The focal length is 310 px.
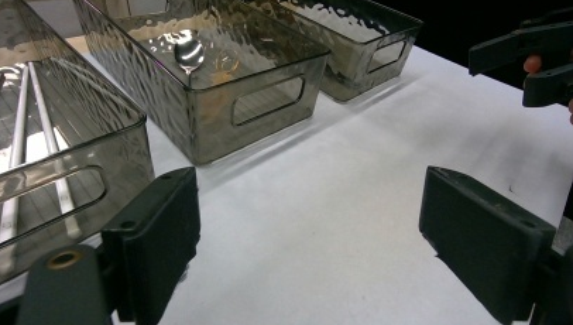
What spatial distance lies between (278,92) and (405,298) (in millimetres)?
255

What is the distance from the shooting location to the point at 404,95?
41.5 centimetres

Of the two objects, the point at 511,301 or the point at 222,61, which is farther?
the point at 222,61

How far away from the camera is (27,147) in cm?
24.8

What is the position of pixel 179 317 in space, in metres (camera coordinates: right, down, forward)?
(-0.062, 0.090, 0.177)

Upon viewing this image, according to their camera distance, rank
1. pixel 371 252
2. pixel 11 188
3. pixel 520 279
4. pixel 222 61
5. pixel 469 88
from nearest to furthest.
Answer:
pixel 520 279 < pixel 11 188 < pixel 371 252 < pixel 222 61 < pixel 469 88

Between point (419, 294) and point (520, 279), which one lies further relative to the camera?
point (419, 294)

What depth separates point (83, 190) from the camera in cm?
22.7

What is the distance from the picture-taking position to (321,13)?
512 millimetres

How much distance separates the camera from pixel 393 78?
444 millimetres

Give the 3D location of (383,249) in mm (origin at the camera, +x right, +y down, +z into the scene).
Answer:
(73, 66, 232)

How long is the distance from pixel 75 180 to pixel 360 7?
1.420 feet

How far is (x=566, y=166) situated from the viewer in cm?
34.9

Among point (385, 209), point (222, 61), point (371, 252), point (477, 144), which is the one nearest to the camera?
point (371, 252)

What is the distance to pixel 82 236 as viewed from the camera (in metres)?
0.198

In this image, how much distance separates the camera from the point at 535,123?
414mm

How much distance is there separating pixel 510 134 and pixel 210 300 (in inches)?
15.68

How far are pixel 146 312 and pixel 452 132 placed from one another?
0.382 meters

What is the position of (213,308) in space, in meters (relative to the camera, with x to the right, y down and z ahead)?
(-0.044, 0.088, 0.183)

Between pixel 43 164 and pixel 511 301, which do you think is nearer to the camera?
pixel 511 301

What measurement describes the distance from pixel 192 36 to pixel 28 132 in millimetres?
255

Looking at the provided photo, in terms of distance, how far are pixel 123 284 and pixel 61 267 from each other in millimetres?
12

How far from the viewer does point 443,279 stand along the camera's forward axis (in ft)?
0.723
